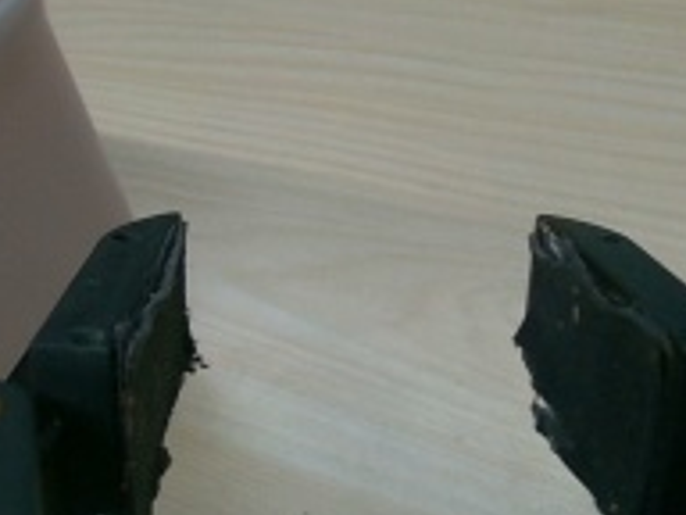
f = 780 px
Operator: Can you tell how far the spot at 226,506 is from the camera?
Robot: 209 mm
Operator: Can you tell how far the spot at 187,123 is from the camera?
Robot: 310 mm
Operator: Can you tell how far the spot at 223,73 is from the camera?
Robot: 327 mm
